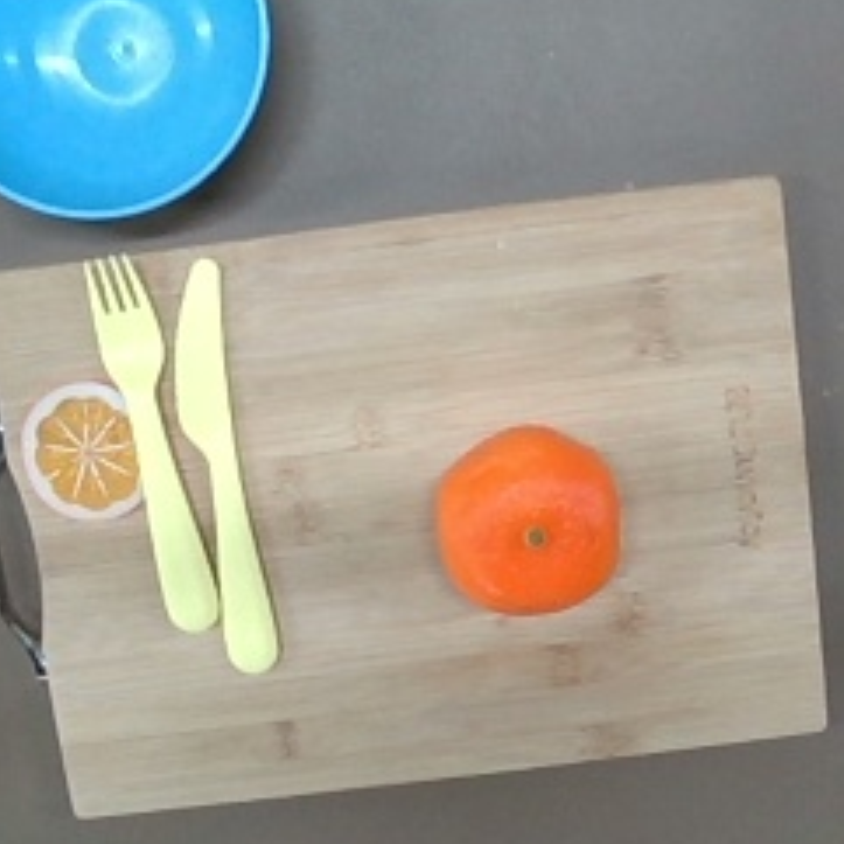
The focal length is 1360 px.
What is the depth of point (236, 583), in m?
0.563
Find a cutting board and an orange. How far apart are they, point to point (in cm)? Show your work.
Cutting board: at (628, 323), depth ≈ 55.3 cm
Orange: at (527, 502), depth ≈ 50.4 cm
Difference across the image ≈ 8.1 cm
Depth difference = 55.3 − 50.4 = 4.9 cm
Total distance = √(difference across the image² + depth difference²) = √(8.1² + 4.9²) = 9.5 cm
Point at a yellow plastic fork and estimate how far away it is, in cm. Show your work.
Location: (131, 341)
Opposite edges: (109, 255), (203, 629)
Apparent span = √((203 − 109)² + (629 − 255)²) = 386 px
Actual span ≈ 15.8 cm
Distance = focal length × actual span ÷ apparent span = 1360 × 15.8 ÷ 386 = 55.7 cm
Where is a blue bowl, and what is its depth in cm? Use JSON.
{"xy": [85, 8], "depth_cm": 53.1}
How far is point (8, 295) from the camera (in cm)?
54.8
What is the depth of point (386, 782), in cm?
58.2
